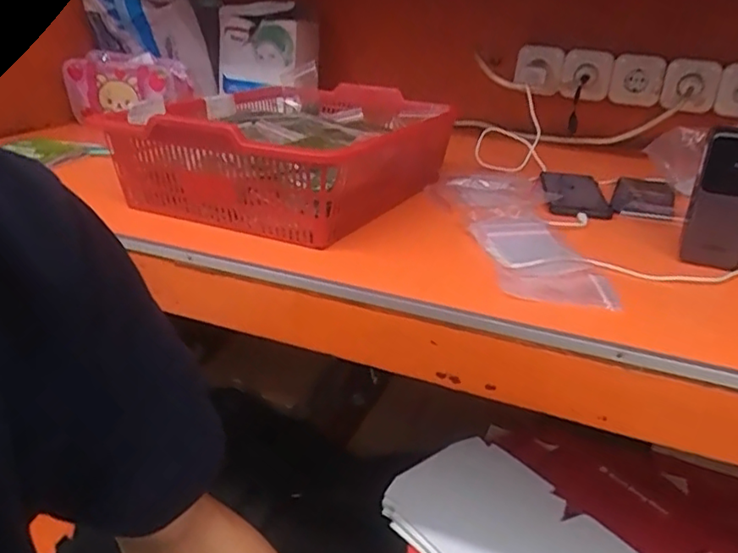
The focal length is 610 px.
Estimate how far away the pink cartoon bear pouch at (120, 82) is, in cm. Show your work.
Edge pixels: (66, 91), (183, 65)
True size ≈ 21.0 cm
Size in the image = √((183 - 66)² + (91 - 65)²) = 120 px
Distance = focal length · true size / size in the image = 610 · 21.0 / 120 = 106.8 cm
